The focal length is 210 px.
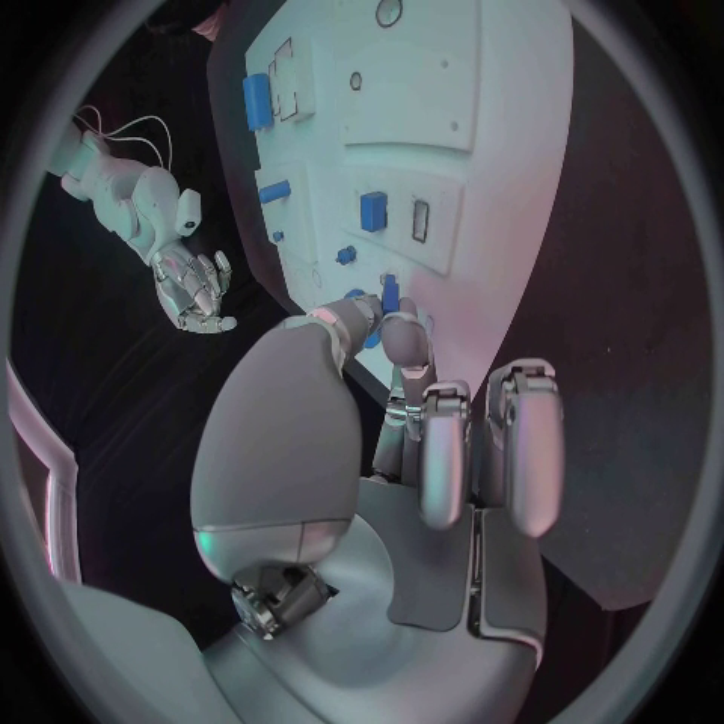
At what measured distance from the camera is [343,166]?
0.507 ft

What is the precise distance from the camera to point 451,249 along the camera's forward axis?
12.4 centimetres

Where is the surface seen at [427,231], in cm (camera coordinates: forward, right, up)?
(12.8, 4.4, 7.4)

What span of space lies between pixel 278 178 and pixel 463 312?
267 mm

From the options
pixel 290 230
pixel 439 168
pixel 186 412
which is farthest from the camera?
pixel 186 412

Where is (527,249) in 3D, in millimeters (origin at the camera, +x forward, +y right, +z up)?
(91, 96, 54)

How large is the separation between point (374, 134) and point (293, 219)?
0.165m

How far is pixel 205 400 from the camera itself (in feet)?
2.398

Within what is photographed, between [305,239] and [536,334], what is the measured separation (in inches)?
10.36

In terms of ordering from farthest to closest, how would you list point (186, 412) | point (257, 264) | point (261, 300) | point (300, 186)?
point (261, 300) > point (186, 412) > point (257, 264) > point (300, 186)

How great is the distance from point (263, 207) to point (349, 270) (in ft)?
0.672

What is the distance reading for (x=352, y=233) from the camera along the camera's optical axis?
18.3 cm

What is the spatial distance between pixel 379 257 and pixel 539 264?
13.4 cm

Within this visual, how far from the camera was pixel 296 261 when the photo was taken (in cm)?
32.2

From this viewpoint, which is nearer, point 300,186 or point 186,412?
point 300,186

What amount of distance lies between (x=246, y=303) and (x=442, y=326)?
4.055 feet

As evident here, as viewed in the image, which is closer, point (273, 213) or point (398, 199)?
point (398, 199)

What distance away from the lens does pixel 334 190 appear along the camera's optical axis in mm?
180

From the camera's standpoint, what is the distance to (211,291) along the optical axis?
25.8cm

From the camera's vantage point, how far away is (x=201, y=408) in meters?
0.711

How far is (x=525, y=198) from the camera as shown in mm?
78

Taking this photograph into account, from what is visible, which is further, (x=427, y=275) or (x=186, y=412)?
(x=186, y=412)

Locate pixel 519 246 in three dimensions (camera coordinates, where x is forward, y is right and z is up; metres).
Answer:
(0.093, 0.092, 0.055)
